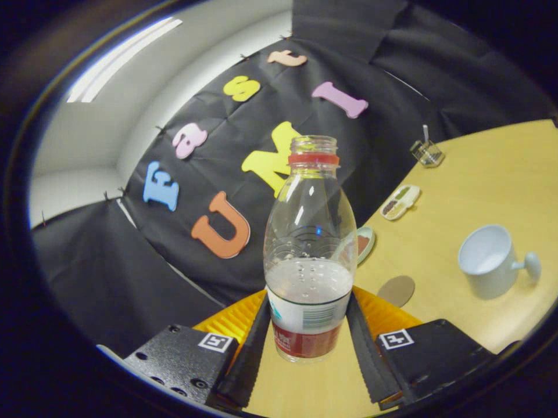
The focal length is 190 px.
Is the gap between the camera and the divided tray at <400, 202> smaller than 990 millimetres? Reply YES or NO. YES.
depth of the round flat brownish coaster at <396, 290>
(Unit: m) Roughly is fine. 0.29 metres.
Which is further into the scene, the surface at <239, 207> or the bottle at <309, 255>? The surface at <239, 207>.
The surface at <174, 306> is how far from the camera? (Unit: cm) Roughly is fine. 76 centimetres.
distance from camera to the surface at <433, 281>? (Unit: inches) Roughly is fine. 9 inches.
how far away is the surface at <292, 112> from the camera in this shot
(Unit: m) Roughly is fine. 0.86 metres.
